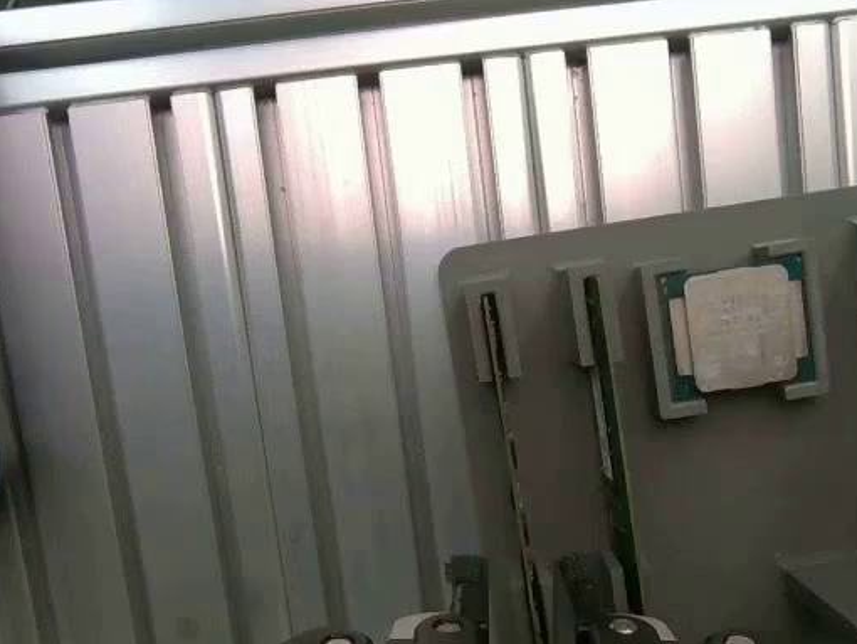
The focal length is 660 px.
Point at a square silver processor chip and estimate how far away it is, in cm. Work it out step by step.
Location: (738, 310)
Endpoints: (738, 267), (751, 386)
Span in pixels = √((751 - 738)² + (386 - 267)²) = 120 px
Actual span ≈ 4.3 cm
Depth = focal length × actual span / span in pixels = 660 × 4.3 / 120 = 23.6 cm
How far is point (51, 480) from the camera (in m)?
0.260
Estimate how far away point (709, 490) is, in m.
0.254
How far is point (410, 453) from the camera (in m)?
0.260
